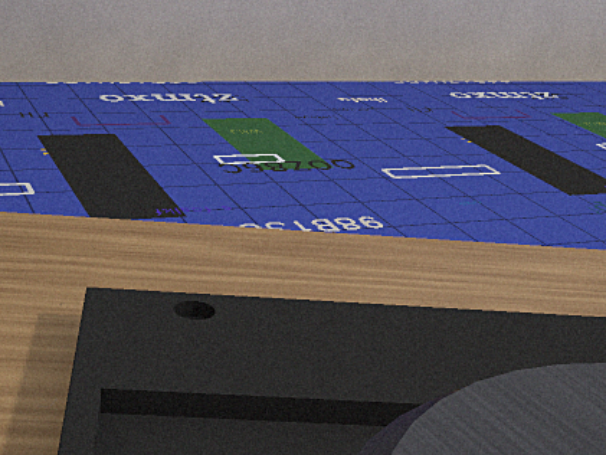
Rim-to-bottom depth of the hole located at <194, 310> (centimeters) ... 0.6cm
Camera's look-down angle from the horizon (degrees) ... 21°
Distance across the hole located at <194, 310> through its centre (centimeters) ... 1.4cm
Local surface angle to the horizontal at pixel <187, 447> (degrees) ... 0°
